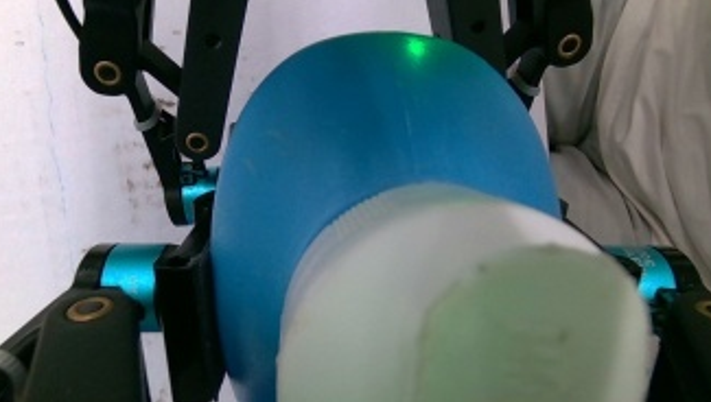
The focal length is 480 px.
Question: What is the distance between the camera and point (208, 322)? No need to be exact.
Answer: About 8 centimetres

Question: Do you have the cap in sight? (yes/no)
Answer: Yes

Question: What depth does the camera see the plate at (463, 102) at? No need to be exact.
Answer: I can't see the plate here.

